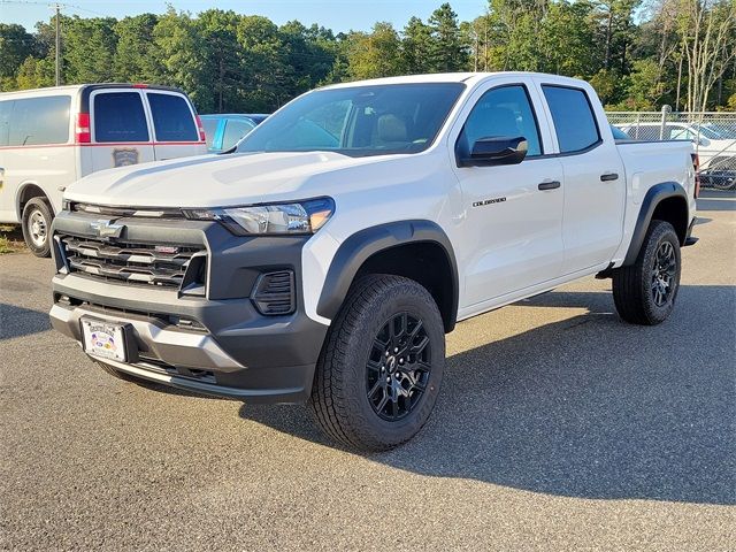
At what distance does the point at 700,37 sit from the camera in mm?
55562

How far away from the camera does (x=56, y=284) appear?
3.72 meters

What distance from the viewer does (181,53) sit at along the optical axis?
79.4 meters

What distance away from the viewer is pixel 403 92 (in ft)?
14.9

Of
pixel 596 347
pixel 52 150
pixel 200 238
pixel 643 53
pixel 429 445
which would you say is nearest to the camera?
pixel 200 238

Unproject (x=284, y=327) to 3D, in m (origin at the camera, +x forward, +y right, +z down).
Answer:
(3.10, -0.36, 0.22)

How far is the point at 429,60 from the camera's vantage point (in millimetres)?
63906

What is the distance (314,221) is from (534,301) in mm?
4358

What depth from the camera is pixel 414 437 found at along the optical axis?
12.5 feet

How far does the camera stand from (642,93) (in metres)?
57.3

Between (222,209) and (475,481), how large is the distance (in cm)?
169

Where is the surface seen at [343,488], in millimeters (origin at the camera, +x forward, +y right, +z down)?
(3293, -112, 962)

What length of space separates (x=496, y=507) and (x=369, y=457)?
733 millimetres

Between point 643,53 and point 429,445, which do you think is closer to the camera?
point 429,445

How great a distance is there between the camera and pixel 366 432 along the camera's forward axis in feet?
11.3

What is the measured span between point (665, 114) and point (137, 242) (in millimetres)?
19854

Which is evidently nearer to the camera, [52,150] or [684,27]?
[52,150]

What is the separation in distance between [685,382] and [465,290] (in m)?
1.76

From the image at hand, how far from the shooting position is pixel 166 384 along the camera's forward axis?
132 inches

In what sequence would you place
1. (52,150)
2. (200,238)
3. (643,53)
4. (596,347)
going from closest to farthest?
(200,238) < (596,347) < (52,150) < (643,53)

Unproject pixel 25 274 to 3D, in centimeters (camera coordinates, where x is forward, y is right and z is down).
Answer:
(841, -396, -2)

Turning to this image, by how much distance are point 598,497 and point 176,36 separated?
8353 centimetres

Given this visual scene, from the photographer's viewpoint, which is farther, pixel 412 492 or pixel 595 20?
pixel 595 20
